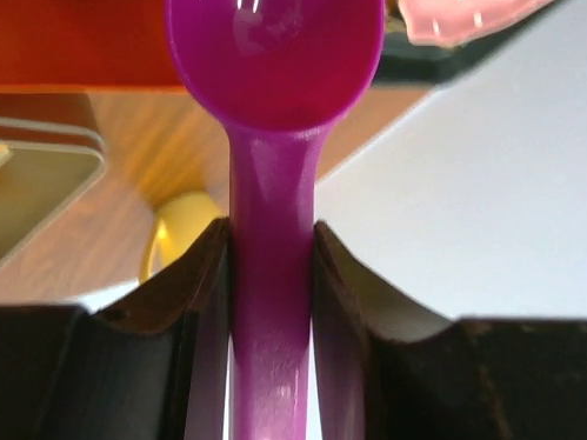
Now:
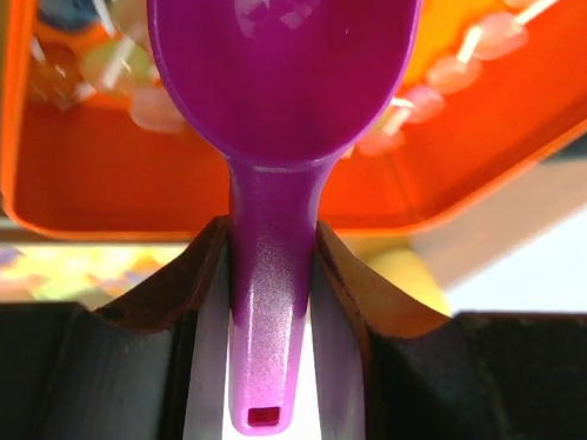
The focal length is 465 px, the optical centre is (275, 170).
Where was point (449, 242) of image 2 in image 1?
hidden
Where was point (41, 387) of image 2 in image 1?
on the gripper
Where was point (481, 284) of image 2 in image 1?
hidden
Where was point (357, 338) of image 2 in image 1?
on the gripper
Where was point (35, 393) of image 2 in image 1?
on the gripper
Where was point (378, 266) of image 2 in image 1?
[175, 210]
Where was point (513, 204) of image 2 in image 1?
hidden
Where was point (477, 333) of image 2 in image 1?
on the gripper
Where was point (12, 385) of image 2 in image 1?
on the gripper
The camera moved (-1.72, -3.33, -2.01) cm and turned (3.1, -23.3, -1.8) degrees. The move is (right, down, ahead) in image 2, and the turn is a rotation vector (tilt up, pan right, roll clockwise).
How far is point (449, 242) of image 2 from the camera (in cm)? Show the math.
Match in image 1: hidden, so can't triangulate
Depth by eye ~ 48.6 cm
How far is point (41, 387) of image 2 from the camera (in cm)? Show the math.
Match in image 1: it moves with the camera, so can't triangulate
Depth by eye ~ 3.6 cm
